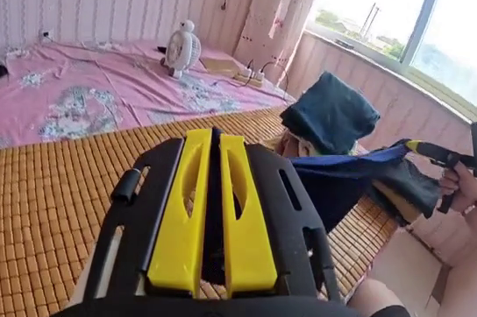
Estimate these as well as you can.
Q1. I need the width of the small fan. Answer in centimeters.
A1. 23.1

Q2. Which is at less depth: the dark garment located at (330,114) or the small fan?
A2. dark garment

